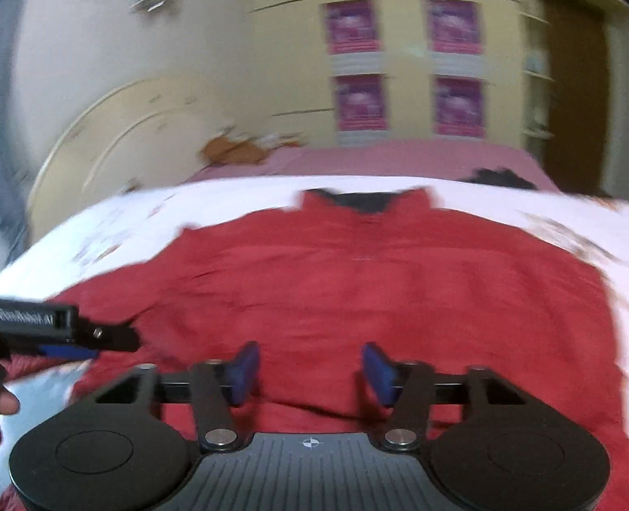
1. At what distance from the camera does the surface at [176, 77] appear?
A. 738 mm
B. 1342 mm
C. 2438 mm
B
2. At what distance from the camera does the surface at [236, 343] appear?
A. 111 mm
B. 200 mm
B
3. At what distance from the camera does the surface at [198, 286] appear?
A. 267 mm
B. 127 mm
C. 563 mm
A
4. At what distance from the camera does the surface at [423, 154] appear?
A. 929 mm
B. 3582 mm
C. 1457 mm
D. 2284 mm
C
